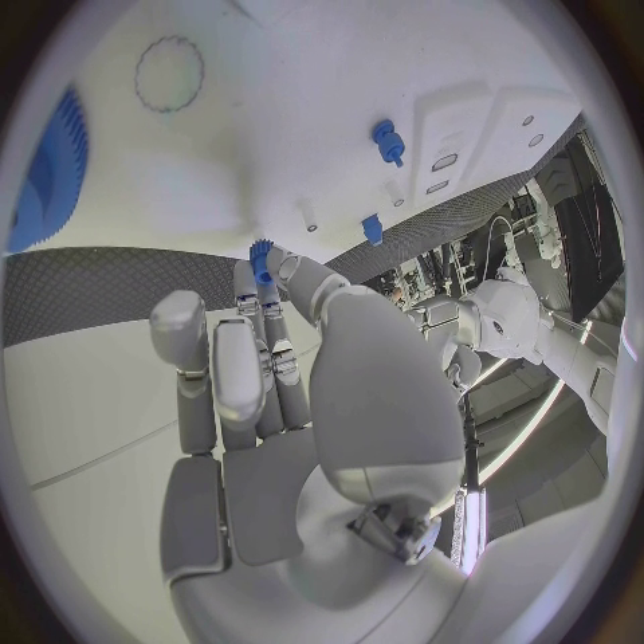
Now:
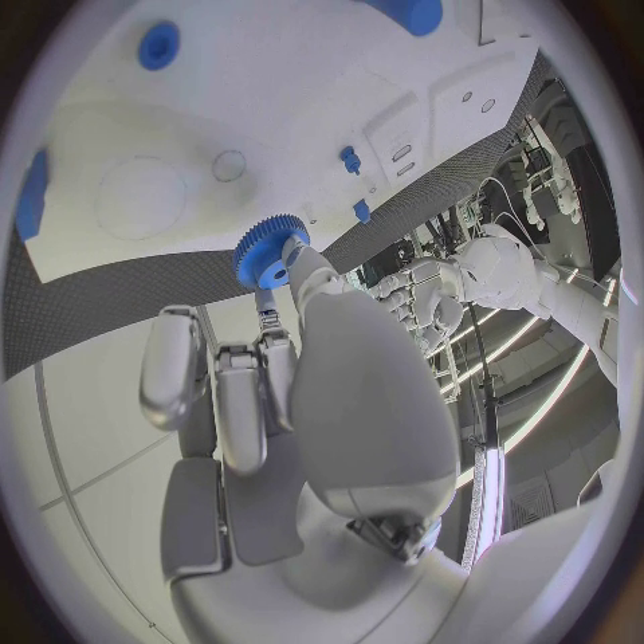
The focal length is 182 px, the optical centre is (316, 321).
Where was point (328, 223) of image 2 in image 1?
[329, 235]
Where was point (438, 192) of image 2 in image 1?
[445, 224]
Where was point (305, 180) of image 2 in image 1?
[315, 154]
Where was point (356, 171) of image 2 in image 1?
[396, 160]
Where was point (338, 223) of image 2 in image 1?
[340, 238]
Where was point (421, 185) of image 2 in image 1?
[436, 213]
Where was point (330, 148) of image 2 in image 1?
[369, 109]
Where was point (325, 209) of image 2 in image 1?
[329, 215]
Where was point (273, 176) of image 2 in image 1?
[263, 123]
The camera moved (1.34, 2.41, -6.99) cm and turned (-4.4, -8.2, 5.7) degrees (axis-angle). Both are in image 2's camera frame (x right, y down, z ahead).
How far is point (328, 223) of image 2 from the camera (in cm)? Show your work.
Match in image 1: (329, 235)
Lens distortion: too large to triangulate
Depth ~ 24.8 cm
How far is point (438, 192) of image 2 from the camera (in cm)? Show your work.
Match in image 1: (445, 224)
Lens distortion: too large to triangulate
Depth ~ 31.1 cm
